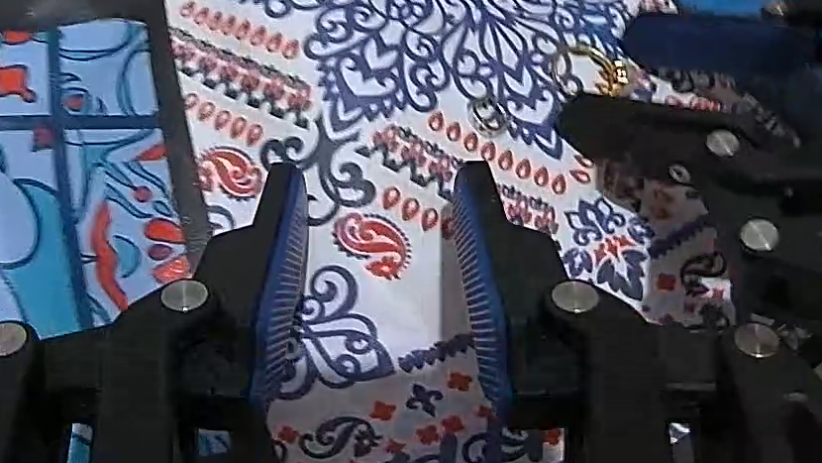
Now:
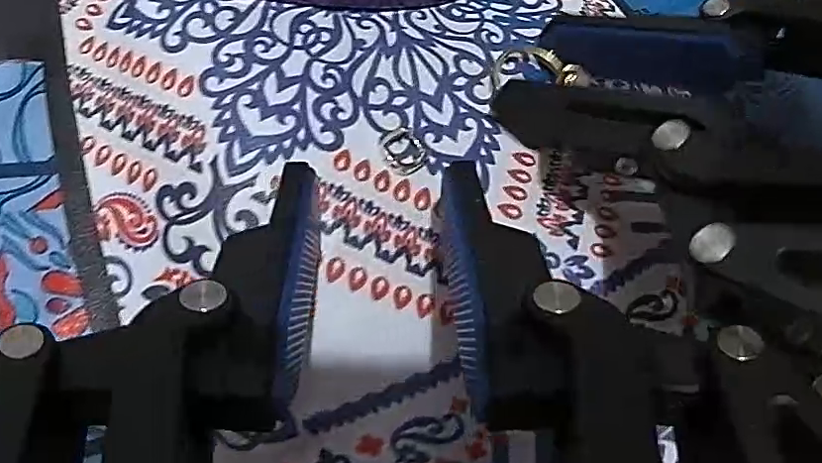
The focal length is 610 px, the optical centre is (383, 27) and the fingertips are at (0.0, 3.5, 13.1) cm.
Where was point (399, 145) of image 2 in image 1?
[486, 110]
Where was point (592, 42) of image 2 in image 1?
[651, 33]
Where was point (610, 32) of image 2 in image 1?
[667, 24]
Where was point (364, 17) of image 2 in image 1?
out of view
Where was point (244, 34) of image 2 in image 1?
[344, 4]
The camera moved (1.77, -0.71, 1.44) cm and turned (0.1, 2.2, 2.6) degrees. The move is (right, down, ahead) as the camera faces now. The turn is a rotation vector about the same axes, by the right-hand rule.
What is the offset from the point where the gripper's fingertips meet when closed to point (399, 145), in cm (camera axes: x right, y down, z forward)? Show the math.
Match in image 1: (486, 110)
Lens distortion: small
With the camera's turn undone = (486, 110) rotated by (-0.1, -2.2, -2.6) degrees = (466, 106)
Shift in x = 466 - 399 = 67 px
Pixels from centre = 466 - 383 = 83 px
Depth = (focal length * move right - pixels from centre * move ahead) / shift = (610 * 1.77 - 83 * 1.44) / 67 = (1079.7 - 119.52) / 67 = 960.18 / 67 = 14.3 cm
Right of the camera = (x - centre x) * depth / focal length = (399 - 383) * 14.3 / 610 = 0.4 cm
Down from the camera = (y - centre y) * depth / focal length = (145 - 27) * 14.3 / 610 = 2.8 cm
From the fingertips = (right, down, depth) - fingertips = (0.4, 2.8, 14.3) - (0.0, 3.5, 13.1) = (0.4, -0.7, 1.2) cm
If I closed now, would that point be between the fingertips? maybe
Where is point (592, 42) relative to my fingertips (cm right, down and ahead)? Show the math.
Match in image 1: (651, 33)
Lens distortion: too large to triangulate
Depth by eye: about 15.0 cm
Right of the camera: about 5.4 cm
Down from the camera: about 0.4 cm
From the fingertips = (right, down, depth) - fingertips = (5.4, 0.4, 15.0) - (0.0, 3.5, 13.1) = (5.4, -3.1, 1.9) cm
If I closed now, would that point be between the fingertips? no
